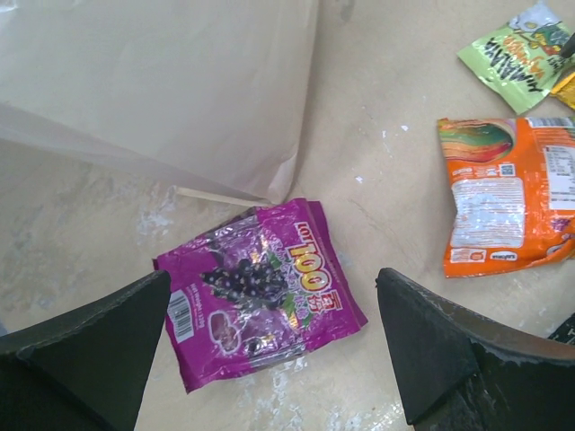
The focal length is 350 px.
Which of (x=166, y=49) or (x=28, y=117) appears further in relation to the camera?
(x=166, y=49)

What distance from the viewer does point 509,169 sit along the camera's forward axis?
30.1cm

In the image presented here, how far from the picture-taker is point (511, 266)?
30.4 centimetres

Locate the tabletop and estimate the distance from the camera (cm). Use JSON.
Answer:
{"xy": [377, 197], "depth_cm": 35.7}

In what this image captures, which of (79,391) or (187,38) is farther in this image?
(187,38)

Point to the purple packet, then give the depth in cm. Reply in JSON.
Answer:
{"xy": [256, 292], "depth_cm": 31.1}

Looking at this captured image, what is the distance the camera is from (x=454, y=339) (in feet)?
0.266

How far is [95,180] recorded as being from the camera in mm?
413

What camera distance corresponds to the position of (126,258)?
0.393 metres

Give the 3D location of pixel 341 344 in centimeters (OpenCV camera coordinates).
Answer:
(4.9, 12.4, 34.3)

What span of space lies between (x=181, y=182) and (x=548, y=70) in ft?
1.174

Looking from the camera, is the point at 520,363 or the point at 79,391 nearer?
the point at 520,363

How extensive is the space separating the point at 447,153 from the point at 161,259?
11.19 inches

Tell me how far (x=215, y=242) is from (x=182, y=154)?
0.321 feet

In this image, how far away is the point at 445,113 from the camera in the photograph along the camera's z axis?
357 mm

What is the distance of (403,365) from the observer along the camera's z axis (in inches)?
4.58

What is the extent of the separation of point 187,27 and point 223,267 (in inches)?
7.61

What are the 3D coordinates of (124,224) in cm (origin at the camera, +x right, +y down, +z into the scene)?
(-19.2, 0.6, 39.9)

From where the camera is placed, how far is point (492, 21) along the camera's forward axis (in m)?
0.362
